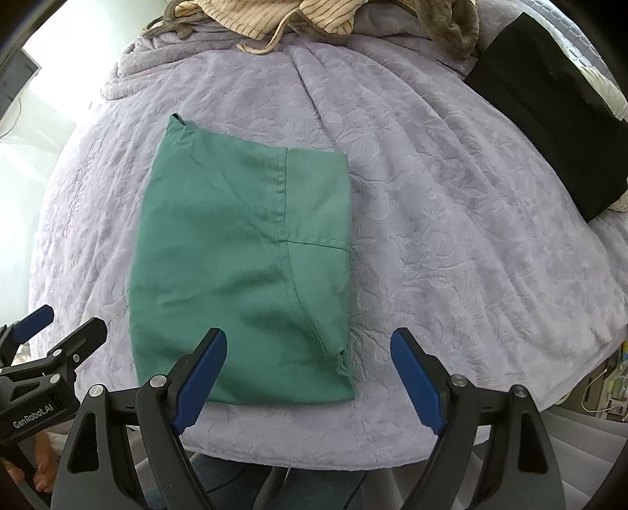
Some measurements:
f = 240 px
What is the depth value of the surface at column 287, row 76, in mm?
306
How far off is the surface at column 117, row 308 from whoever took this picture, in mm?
248
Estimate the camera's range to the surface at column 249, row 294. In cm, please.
22.5
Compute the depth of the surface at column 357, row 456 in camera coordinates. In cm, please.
18.3
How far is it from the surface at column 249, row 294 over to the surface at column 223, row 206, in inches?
3.8
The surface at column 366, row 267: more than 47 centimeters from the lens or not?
no
